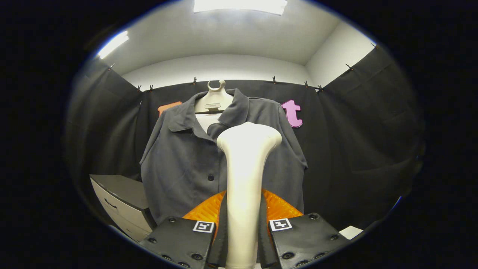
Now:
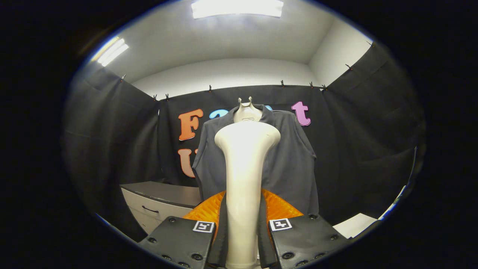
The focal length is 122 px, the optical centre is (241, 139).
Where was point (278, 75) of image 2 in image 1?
[272, 72]
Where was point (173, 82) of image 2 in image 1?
[161, 74]
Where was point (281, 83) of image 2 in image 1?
[273, 79]
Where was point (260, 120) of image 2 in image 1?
[229, 107]
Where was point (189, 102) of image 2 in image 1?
[172, 94]
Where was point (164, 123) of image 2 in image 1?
[144, 114]
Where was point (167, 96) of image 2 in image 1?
[151, 87]
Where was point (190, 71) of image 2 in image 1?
[182, 64]
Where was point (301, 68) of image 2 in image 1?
[297, 68]
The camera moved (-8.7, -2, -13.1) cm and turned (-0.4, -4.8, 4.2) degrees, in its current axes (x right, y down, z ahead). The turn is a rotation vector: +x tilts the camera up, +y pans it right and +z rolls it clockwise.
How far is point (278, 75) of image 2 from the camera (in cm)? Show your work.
Match in image 1: (272, 72)
Lens distortion: too large to triangulate
Depth by eye: about 174.8 cm
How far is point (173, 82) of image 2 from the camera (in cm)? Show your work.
Match in image 1: (161, 74)
Lens distortion: too large to triangulate
Depth by eye: about 175.6 cm
